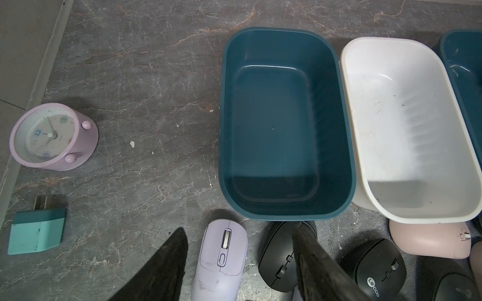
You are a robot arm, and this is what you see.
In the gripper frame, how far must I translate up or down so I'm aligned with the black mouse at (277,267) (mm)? 135 mm down
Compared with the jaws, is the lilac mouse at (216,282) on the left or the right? left
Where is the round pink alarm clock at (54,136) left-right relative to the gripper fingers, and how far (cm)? 25.4 cm left
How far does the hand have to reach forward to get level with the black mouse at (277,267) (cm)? 6.1 cm
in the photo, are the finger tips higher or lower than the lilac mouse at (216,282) higher
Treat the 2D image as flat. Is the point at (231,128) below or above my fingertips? above
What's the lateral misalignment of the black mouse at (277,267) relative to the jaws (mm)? 45 mm right
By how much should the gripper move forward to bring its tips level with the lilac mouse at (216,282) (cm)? 4.2 cm
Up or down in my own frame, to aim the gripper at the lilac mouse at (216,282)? down
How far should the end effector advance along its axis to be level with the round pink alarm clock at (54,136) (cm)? 14.7 cm
